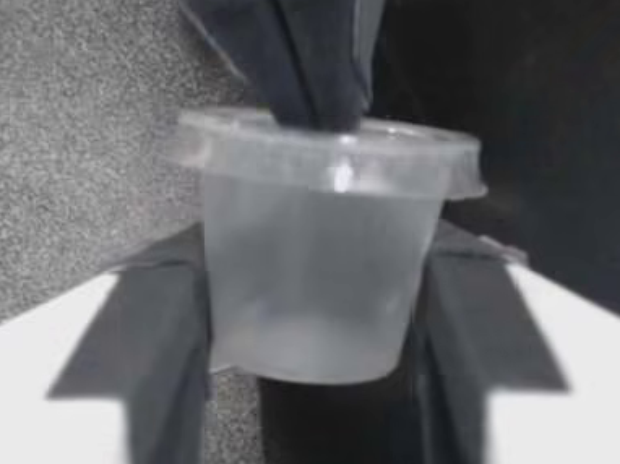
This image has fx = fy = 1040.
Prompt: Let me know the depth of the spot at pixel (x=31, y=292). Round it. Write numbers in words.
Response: eighteen centimetres

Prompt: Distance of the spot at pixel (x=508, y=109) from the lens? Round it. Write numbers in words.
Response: sixteen centimetres

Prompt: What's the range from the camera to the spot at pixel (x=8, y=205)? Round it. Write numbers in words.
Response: eighteen centimetres

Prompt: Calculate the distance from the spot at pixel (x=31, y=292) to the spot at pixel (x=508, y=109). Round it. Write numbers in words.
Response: nine centimetres

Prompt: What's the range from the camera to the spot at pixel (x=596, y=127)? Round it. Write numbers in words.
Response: fifteen centimetres

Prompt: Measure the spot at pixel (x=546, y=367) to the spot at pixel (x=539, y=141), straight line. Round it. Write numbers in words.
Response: eight centimetres

